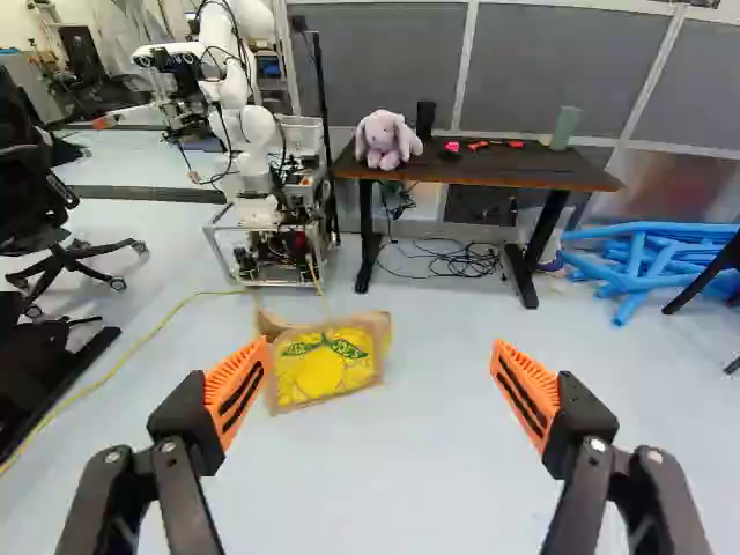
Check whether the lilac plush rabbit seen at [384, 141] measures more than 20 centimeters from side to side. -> Yes.
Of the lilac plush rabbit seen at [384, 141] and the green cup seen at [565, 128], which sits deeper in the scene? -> green cup
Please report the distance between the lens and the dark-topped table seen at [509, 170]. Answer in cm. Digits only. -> 107.9
